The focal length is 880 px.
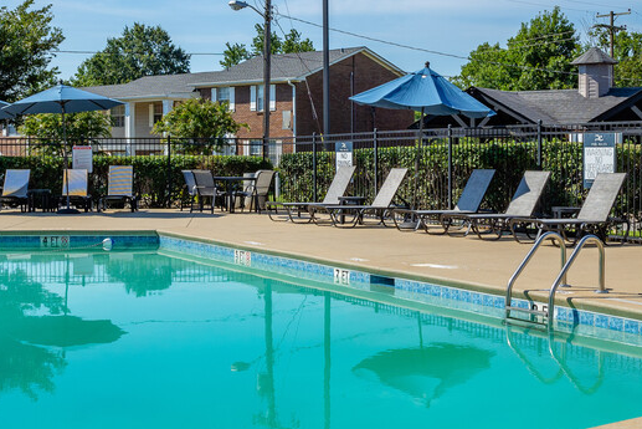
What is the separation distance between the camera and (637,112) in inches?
1136

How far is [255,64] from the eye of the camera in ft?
127

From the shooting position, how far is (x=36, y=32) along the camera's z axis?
23.3m

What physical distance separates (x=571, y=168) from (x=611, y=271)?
4.36m

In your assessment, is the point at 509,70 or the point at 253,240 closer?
the point at 253,240

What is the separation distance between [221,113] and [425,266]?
59.2ft

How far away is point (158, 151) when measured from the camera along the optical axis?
20222 millimetres

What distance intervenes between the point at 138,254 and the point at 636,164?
23.7ft

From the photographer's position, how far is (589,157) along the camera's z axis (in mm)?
12139

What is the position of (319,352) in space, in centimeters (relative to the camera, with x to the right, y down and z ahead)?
(-2, 105, 677)

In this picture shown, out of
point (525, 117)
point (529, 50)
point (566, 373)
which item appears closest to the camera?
point (566, 373)

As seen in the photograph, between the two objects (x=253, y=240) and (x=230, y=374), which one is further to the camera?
(x=253, y=240)

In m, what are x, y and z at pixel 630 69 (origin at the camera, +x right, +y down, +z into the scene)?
(17.79, -8.45, 51.80)

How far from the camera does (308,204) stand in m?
14.8

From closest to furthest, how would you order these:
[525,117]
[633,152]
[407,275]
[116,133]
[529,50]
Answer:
[407,275] → [633,152] → [525,117] → [116,133] → [529,50]

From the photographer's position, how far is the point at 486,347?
22.3ft

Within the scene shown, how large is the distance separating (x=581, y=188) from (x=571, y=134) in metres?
0.88

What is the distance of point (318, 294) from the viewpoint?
918 centimetres

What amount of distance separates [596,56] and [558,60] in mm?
19364

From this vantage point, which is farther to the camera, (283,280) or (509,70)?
(509,70)

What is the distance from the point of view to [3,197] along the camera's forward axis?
16971 mm

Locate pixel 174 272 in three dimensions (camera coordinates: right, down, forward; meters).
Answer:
(-1.86, 0.73, 11.02)

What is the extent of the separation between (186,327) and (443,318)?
2.25 metres
